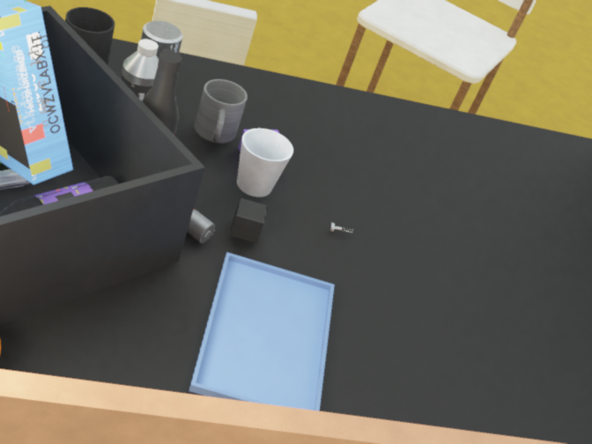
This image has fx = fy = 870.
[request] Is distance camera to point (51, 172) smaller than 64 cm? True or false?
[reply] False
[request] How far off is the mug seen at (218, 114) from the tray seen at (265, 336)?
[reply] About 42.3 cm
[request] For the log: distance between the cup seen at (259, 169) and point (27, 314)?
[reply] About 42.3 cm
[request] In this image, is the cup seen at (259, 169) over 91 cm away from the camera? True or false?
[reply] True
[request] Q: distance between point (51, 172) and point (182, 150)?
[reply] About 16.8 cm
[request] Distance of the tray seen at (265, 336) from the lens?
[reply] About 114.9 cm
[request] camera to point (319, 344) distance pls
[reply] About 116.6 cm
